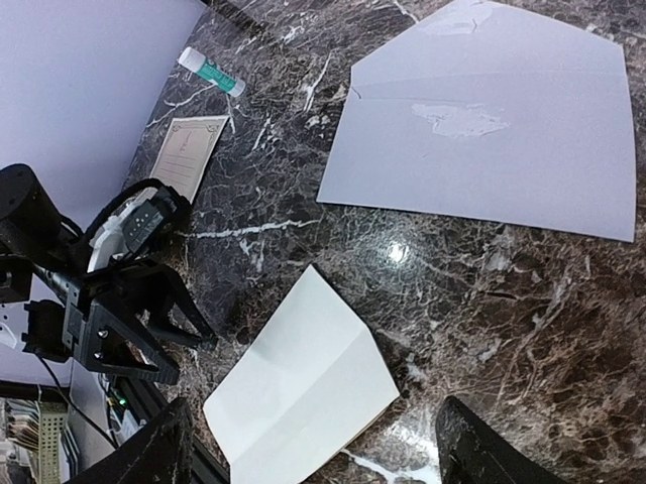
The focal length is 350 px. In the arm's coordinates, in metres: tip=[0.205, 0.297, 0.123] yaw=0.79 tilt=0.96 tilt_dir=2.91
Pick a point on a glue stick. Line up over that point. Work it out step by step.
Glue stick: at (192, 59)
Where the gripper would land: (436, 383)
Offset right in the image ~ -0.199 m
Offset up in the image ~ 0.327 m
Image right, in the arm's axes = (cos(yaw), sin(yaw)) = (cos(0.79), sin(0.79)) = (0.704, 0.710)
Image up, in the arm's axes = (-sin(yaw), cos(yaw)) = (-0.710, 0.704)
Move = offset right * image right + offset up * image up = -0.199 * (0.704, 0.710) + 0.327 * (-0.710, 0.704) = (-0.372, 0.089) m
Goal = tip + move = (0.205, 0.297) + (-0.372, 0.089) = (-0.167, 0.386) m
Distance to move = sqrt((-0.372)**2 + 0.089**2) = 0.382 m
Lined up before moving (within 0.02 m)? 0.382 >= 0.02, so no
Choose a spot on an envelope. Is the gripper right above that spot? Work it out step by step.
Envelope: at (488, 115)
Where the gripper would land: (436, 383)
Offset right in the image ~ 0.057 m
Offset up in the image ~ 0.161 m
Image right, in the arm's axes = (cos(yaw), sin(yaw)) = (cos(0.79), sin(0.79)) = (0.704, 0.710)
Image up, in the arm's axes = (-sin(yaw), cos(yaw)) = (-0.710, 0.704)
Move = offset right * image right + offset up * image up = 0.057 * (0.704, 0.710) + 0.161 * (-0.710, 0.704) = (-0.074, 0.154) m
Goal = tip + move = (0.205, 0.297) + (-0.074, 0.154) = (0.131, 0.451) m
Distance to move = sqrt((-0.074)**2 + 0.154**2) = 0.171 m
Lined up (within 0.02 m)? 0.171 >= 0.02, so no
